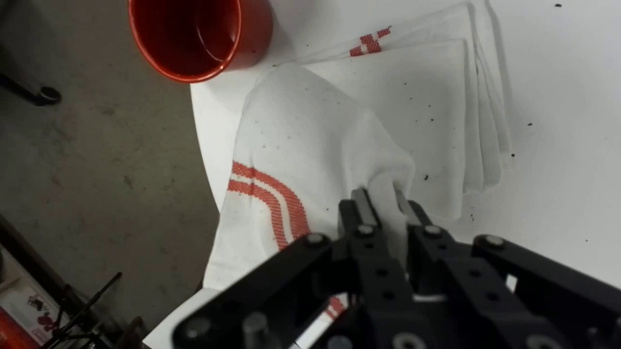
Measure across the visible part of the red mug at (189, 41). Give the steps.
True size ~ 10.4 cm
Opposite edges: (136, 41), (269, 41)
Apparent size = 269 - 136 = 133 px
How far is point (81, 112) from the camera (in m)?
1.280
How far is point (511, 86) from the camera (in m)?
0.280
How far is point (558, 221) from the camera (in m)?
0.303
